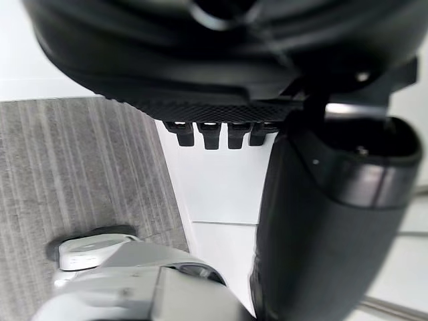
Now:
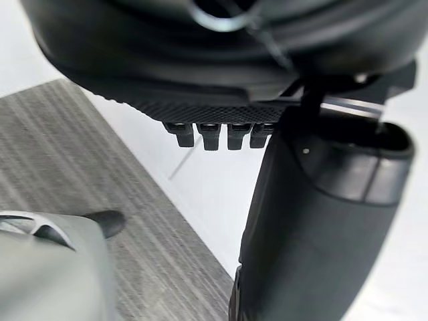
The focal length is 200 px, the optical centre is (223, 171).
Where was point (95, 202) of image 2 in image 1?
[121, 214]
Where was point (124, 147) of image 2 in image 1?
[165, 171]
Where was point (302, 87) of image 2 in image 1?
on the gripper
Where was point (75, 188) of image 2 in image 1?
[109, 196]
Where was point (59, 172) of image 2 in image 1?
[103, 177]
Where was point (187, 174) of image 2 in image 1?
[210, 238]
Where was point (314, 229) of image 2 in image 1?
moved
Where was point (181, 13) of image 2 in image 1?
on the gripper
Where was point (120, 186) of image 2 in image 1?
[147, 206]
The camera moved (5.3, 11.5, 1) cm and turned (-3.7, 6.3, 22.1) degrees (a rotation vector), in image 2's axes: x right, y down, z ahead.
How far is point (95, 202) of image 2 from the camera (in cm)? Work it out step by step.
Same point in image 1: (121, 214)
Lens distortion: small
Without the rotation = (121, 214) rotated by (3.7, -6.3, -22.1) degrees = (117, 244)
Shift in y = 244 - 202 = 42 px
Pixels from centre = 244 - 171 = 73 px
Depth = (focal length * move down - pixels from centre * move ahead) / shift = (200 * 11.5 - 73 * 1) / 42 = (2300 - 73) / 42 = 2227 / 42 = 53.0 cm
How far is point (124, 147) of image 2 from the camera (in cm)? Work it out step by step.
Same point in image 1: (165, 171)
Lens distortion: small
Without the rotation = (165, 171) rotated by (3.7, -6.3, -22.1) degrees = (143, 185)
Shift in y = 185 - 147 = 38 px
Pixels from centre = 185 - 171 = 14 px
Depth = (focal length * move down - pixels from centre * move ahead) / shift = (200 * 11.5 - 14 * 1) / 38 = (2300 - 14) / 38 = 2286 / 38 = 60.2 cm
